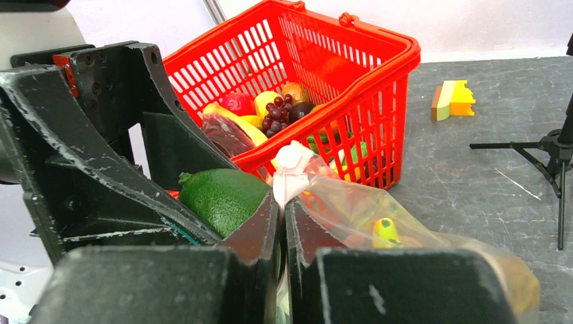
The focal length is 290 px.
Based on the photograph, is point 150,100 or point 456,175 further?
point 456,175

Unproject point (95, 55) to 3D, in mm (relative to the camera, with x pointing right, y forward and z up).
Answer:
(-98, 150, 56)

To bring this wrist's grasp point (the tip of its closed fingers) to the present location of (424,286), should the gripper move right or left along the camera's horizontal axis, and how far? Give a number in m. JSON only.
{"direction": "right", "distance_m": 0.017}

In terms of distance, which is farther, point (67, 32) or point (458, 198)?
point (458, 198)

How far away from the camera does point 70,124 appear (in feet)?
0.39

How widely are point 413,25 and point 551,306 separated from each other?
57.5 cm

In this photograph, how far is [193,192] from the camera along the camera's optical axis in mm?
165

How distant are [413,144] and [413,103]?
0.375 feet

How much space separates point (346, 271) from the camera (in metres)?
0.03

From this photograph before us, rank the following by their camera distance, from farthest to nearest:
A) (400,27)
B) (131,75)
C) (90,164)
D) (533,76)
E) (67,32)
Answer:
(400,27), (533,76), (131,75), (67,32), (90,164)

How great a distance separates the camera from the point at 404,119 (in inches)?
14.93

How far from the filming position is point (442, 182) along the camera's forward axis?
1.486ft

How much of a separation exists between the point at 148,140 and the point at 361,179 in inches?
12.02

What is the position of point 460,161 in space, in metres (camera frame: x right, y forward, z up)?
(0.282, 0.466, 0.002)

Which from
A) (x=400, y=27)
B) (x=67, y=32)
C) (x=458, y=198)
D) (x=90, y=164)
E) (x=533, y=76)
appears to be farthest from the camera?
(x=400, y=27)

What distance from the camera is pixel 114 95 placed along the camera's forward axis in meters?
0.17

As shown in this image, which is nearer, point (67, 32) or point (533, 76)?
point (67, 32)

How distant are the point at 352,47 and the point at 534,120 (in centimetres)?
32.5

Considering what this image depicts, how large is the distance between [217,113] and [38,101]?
0.47m

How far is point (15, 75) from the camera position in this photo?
0.334 ft

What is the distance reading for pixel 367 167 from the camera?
411 mm

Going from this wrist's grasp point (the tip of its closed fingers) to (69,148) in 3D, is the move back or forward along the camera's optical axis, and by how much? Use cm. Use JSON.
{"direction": "back", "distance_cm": 3.5}

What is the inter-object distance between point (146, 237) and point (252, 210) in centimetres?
5.5

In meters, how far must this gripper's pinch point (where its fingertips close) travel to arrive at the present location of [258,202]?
0.02

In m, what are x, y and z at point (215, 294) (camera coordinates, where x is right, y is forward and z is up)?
(-0.008, 0.033, -0.015)

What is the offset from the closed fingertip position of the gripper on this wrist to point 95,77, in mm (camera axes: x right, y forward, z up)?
(-98, 2, 61)

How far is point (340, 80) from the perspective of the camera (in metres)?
0.49
